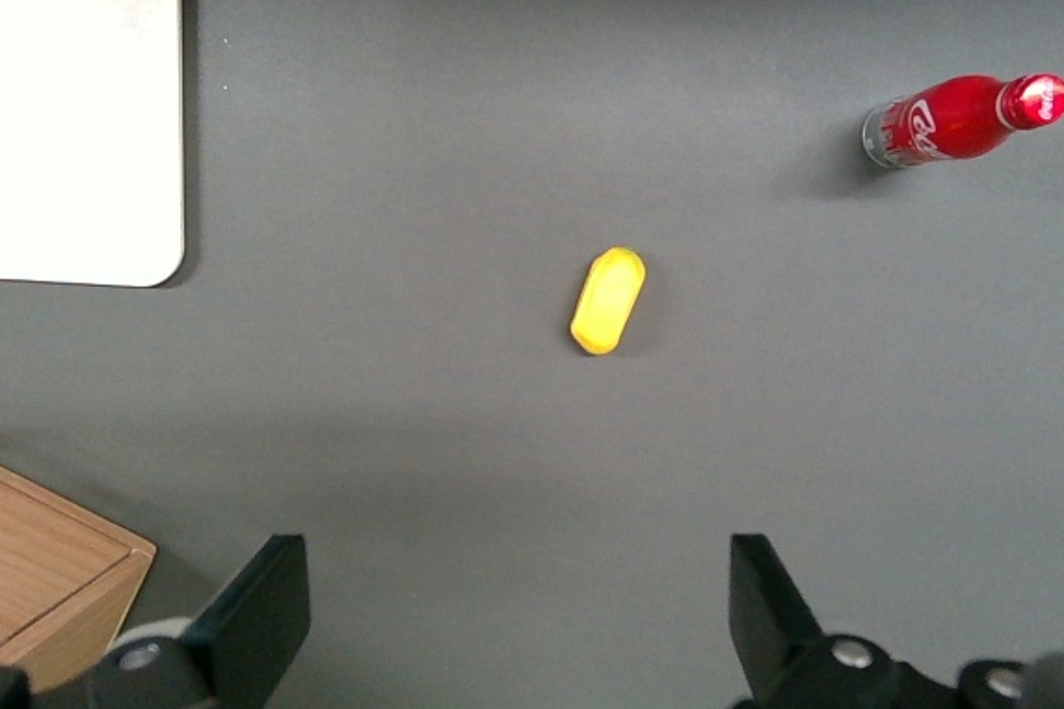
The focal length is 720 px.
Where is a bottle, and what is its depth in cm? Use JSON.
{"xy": [957, 118], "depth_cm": 42.9}
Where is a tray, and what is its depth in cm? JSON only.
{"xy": [64, 107], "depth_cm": 56.1}
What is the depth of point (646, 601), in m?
0.610
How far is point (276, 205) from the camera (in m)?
0.570
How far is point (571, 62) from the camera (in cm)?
55.1
